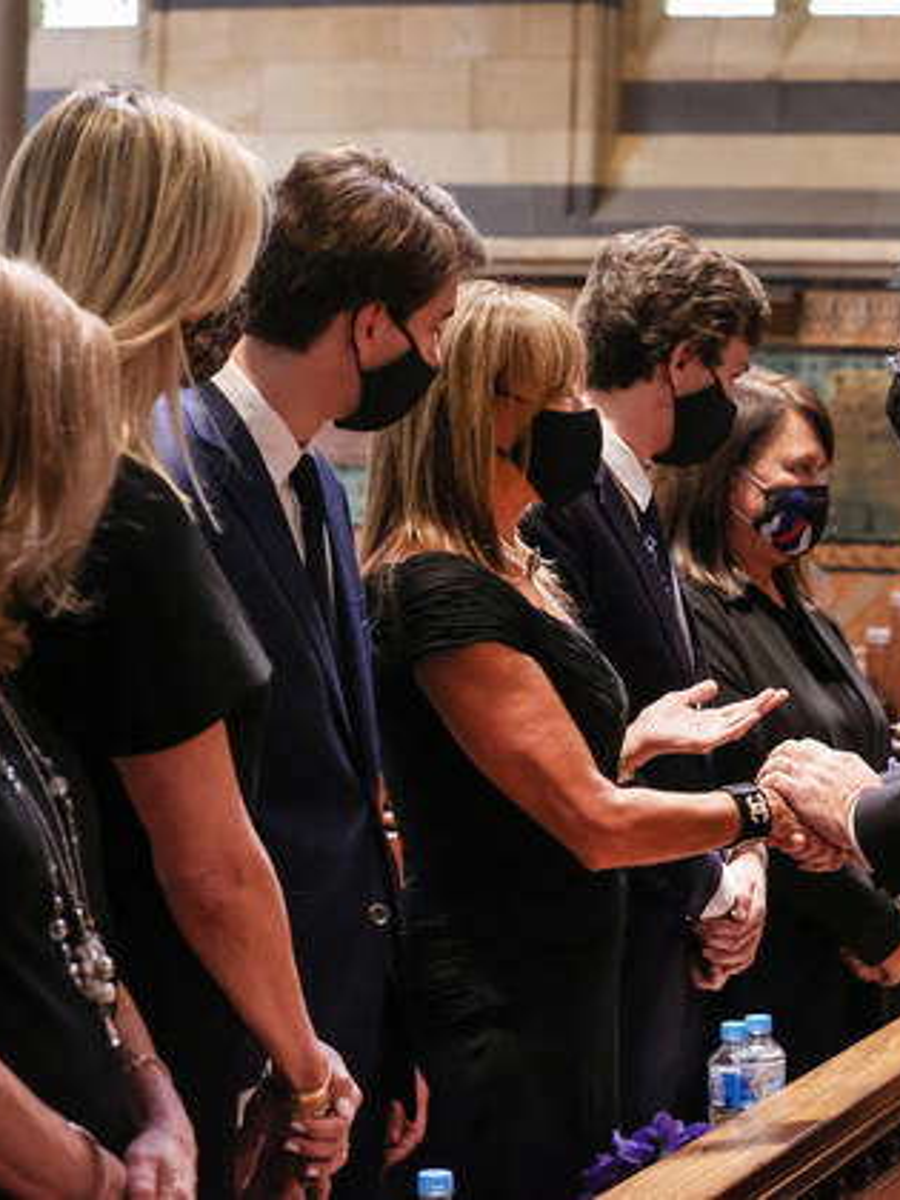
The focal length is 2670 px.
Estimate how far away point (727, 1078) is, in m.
3.62
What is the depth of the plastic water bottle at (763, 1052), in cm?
364.8
